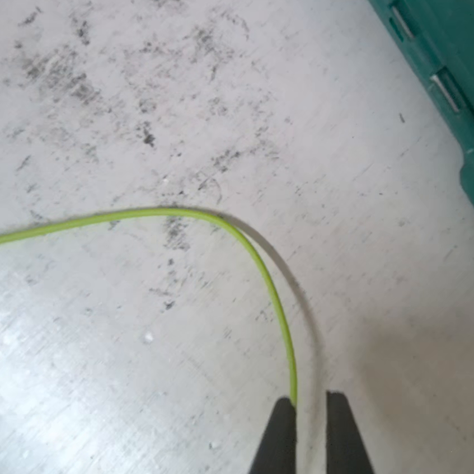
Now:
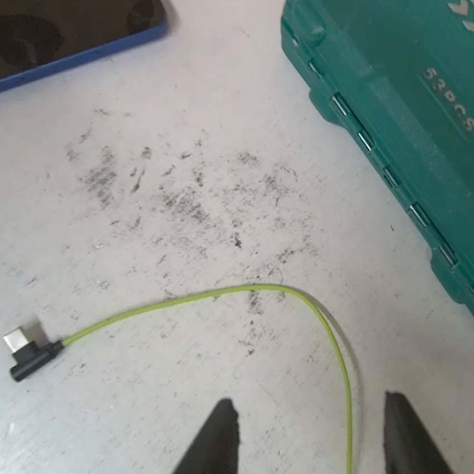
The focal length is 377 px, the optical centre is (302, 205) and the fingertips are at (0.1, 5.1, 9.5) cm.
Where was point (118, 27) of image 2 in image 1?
out of view
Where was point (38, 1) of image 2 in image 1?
out of view
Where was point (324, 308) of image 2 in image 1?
[274, 249]
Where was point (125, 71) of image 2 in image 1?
out of view
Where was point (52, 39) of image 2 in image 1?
out of view
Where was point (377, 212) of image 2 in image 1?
[379, 93]
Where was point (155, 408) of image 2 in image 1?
[23, 384]
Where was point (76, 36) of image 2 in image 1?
out of view
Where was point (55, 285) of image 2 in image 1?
out of view
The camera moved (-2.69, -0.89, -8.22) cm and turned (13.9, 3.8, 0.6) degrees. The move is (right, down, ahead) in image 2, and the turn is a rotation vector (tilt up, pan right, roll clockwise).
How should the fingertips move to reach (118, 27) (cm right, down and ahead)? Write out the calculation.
Match in image 1: out of view, so can't triangulate
Depth by eye ≈ 23.2 cm
Right of the camera ≈ -11.4 cm
Down from the camera ≈ -10.3 cm
Offset = (right, down, depth) - fingertips = (-11.4, -10.3, 23.2) - (0.1, 5.1, 9.5) = (-11.5, -15.4, 13.7) cm
If I closed now, would that point be between the fingertips? no
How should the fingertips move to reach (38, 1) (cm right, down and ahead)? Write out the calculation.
Match in image 1: out of view, so can't triangulate
Depth by eye ≈ 22.6 cm
Right of the camera ≈ -16.0 cm
Down from the camera ≈ -11.4 cm
Offset = (right, down, depth) - fingertips = (-16.0, -11.4, 22.6) - (0.1, 5.1, 9.5) = (-16.1, -16.5, 13.1) cm
If I closed now, would that point be between the fingertips? no
